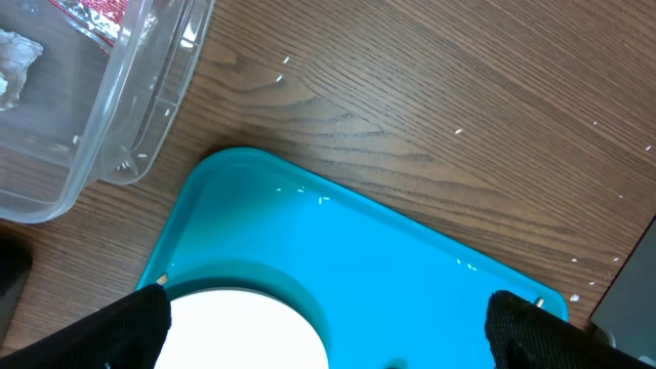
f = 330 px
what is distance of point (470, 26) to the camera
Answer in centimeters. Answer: 27.6 centimeters
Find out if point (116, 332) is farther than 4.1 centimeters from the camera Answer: yes
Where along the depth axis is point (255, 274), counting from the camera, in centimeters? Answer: 29.3 centimeters
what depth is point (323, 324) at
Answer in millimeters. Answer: 317 millimeters
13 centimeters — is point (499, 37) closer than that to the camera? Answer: no
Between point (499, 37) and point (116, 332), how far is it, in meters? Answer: 0.326 meters
